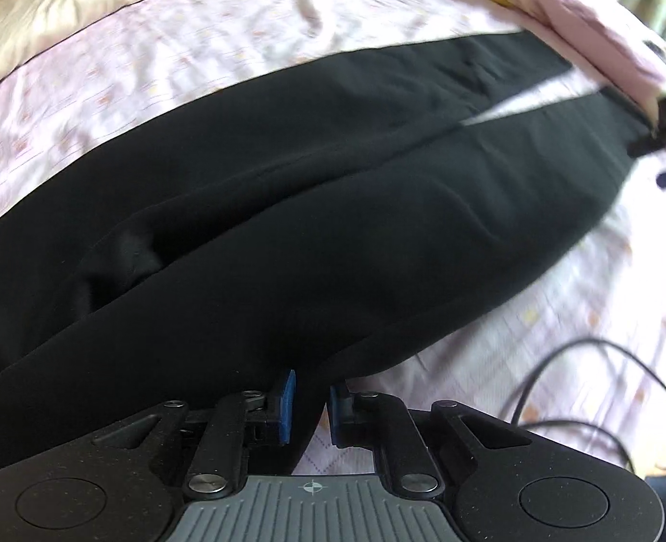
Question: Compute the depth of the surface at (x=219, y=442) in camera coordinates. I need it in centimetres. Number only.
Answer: 7.1

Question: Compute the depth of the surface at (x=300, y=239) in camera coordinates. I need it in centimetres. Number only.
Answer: 16.8

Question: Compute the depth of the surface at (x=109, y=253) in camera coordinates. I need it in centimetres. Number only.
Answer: 16.2

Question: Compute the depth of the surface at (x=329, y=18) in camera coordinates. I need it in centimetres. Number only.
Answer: 34.6

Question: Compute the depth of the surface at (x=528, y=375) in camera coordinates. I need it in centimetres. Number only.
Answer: 17.3

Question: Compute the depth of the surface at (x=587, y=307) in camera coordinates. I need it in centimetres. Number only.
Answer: 19.6

